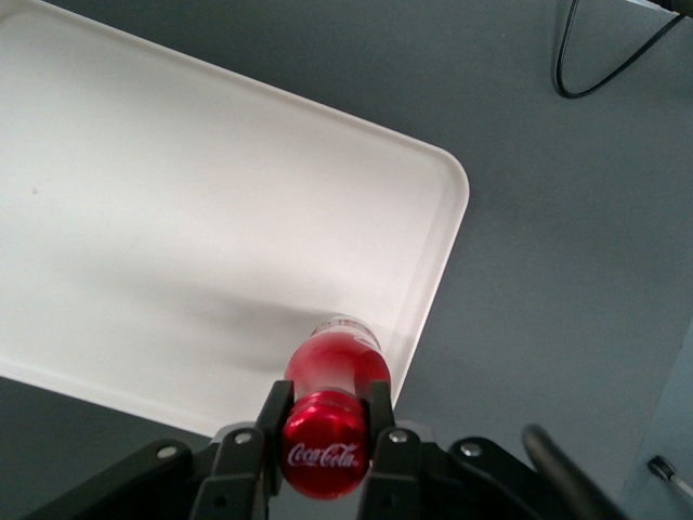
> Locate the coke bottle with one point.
(330, 416)
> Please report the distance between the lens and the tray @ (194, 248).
12.3 in
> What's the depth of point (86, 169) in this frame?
11.9 in
